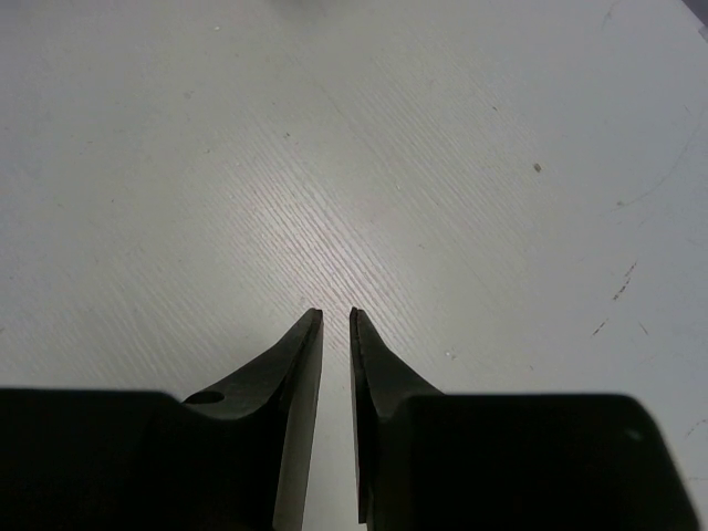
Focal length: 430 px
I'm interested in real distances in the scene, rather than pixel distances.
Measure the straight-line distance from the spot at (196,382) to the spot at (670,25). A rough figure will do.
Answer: Roughly 19 inches in a straight line.
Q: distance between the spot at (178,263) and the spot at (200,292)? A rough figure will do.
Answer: That's roughly 1 inch.
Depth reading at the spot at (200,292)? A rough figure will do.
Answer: Approximately 11 inches.
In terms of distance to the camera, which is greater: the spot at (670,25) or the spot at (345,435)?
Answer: It would be the spot at (670,25).
